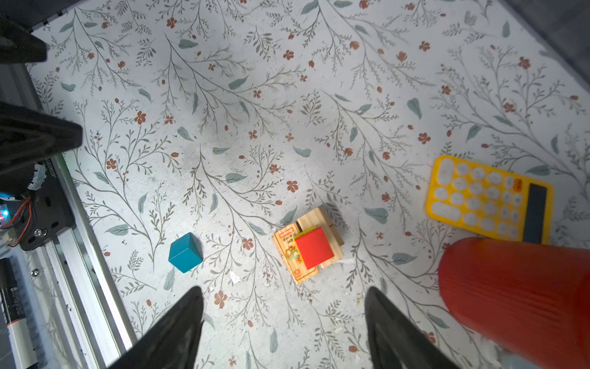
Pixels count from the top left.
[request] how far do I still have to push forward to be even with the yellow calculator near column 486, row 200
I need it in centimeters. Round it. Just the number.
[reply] 16
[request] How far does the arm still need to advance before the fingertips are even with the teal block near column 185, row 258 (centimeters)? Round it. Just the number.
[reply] 14
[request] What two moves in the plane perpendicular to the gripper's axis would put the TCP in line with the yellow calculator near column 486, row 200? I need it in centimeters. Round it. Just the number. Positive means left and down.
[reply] [-26, 5]
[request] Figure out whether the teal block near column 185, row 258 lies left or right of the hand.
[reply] left
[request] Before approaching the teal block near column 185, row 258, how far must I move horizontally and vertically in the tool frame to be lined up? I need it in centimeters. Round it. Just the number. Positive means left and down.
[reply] [13, 12]
